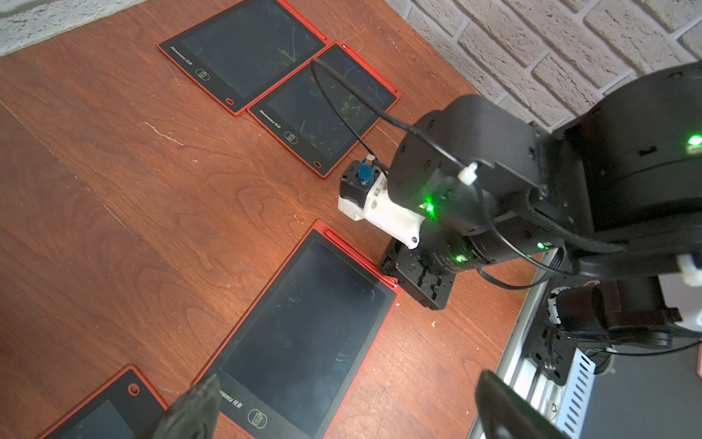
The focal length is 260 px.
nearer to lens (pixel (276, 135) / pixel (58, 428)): Pixel (58, 428)
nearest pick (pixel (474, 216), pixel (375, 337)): Pixel (474, 216)
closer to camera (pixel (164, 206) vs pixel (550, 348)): Pixel (164, 206)
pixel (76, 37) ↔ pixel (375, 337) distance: 52 cm
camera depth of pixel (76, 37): 34 cm
